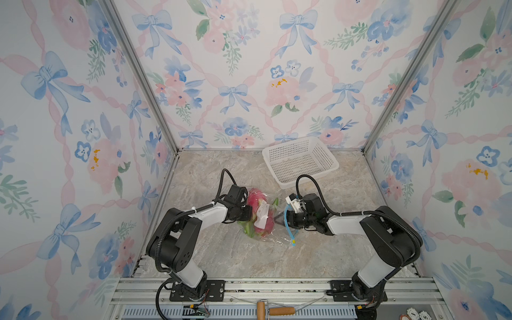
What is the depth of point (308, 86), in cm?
95.4
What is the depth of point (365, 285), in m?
0.640
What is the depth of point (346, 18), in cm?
76.1
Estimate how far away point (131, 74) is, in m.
0.857
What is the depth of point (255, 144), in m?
1.232
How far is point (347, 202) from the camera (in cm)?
100.3
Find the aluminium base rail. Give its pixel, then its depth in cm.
(225, 299), 74.4 cm
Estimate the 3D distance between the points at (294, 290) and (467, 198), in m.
0.669
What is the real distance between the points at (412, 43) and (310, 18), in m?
0.436
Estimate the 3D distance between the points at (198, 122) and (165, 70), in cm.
29.5
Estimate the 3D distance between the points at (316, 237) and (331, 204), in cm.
19.5
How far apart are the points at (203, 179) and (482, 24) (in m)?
1.209
